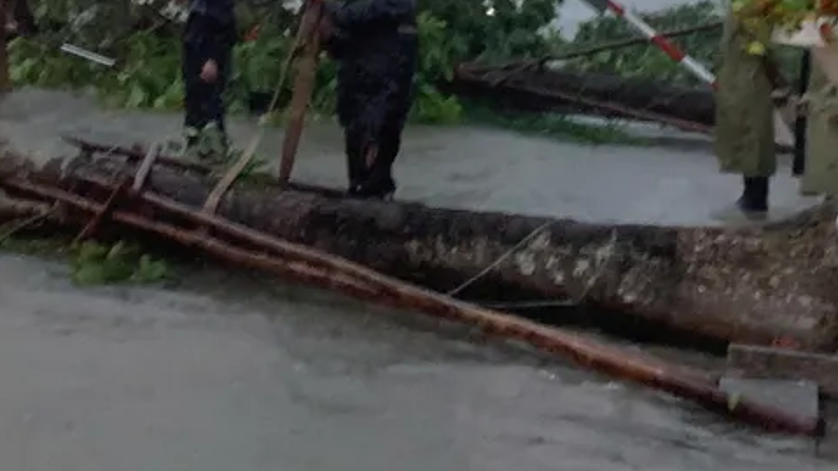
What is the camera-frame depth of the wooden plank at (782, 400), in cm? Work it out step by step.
Edges: (721, 377), (821, 433)
Actual size parallel to the image plane ≈ 34.6 cm
Size in the image = √((821 − 721)² + (433 − 377)²) = 115 px
Focal length ≈ 2040 px
Distance from the camera = focal length × actual size ÷ size in the image = 2040 × 34.6 ÷ 115 = 613.8 cm
